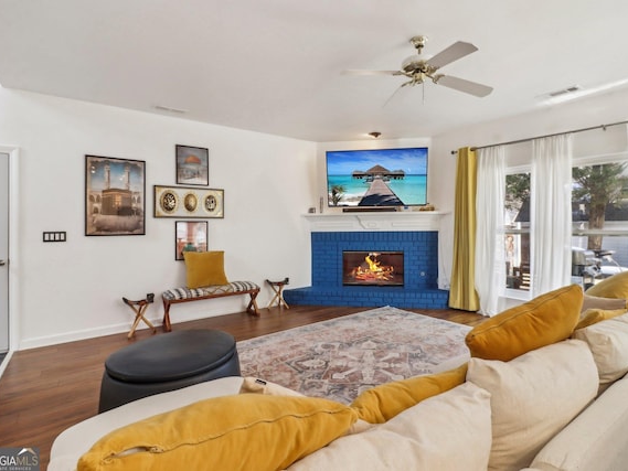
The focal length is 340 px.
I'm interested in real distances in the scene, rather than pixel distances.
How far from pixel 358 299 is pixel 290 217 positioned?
5.35 feet

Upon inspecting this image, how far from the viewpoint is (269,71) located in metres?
2.97

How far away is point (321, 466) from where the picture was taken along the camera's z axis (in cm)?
56

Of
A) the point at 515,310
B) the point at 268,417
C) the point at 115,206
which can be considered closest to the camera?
the point at 268,417

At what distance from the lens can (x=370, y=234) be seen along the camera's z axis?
5.36m

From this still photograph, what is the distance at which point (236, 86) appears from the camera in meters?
3.30

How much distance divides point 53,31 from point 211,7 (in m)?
1.18

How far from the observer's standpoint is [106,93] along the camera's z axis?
345 cm

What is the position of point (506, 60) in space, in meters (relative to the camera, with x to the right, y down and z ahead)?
(1.58, -1.44, 2.75)

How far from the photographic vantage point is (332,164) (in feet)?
17.4

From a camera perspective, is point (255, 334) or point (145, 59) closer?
point (145, 59)

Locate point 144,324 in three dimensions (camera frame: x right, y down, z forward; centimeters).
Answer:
(-201, 106, 408)

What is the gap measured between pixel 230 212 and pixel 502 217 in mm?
3608

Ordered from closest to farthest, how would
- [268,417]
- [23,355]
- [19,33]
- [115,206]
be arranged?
[268,417] → [19,33] → [23,355] → [115,206]

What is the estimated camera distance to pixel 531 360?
3.16ft

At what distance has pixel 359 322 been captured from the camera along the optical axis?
159 inches

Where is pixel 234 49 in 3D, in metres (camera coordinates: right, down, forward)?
(-0.60, -1.42, 2.60)

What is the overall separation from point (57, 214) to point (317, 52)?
3079 mm

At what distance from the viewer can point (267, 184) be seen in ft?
16.7

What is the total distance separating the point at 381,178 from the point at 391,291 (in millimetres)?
1727

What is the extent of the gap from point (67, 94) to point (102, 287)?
2027mm

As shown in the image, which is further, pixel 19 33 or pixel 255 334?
pixel 255 334

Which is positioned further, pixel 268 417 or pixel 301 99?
pixel 301 99
